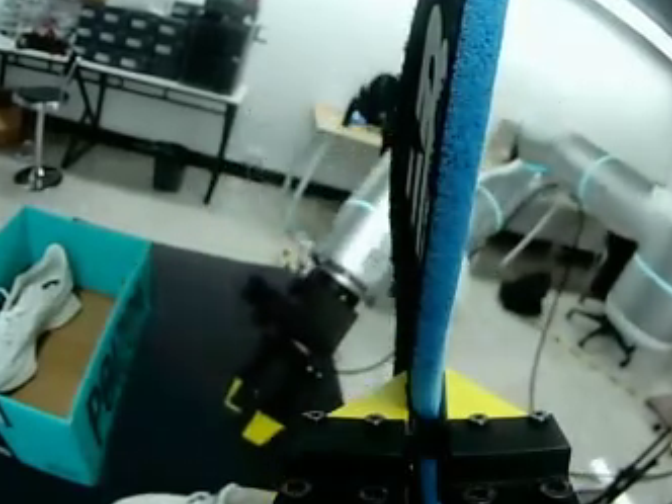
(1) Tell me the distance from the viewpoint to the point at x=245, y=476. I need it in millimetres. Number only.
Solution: 566
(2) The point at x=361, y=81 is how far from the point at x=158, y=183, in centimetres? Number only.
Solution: 163.0
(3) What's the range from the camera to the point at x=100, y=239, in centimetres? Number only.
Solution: 70.4
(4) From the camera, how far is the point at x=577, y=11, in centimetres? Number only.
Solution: 280.9
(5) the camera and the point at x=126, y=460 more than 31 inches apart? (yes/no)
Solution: no
